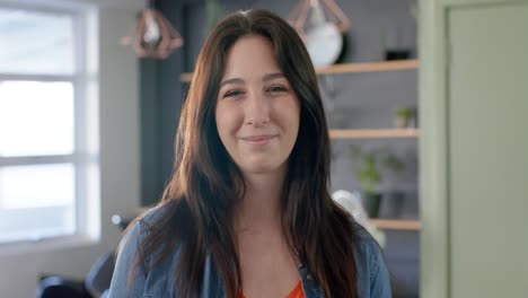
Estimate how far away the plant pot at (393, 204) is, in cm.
468.4
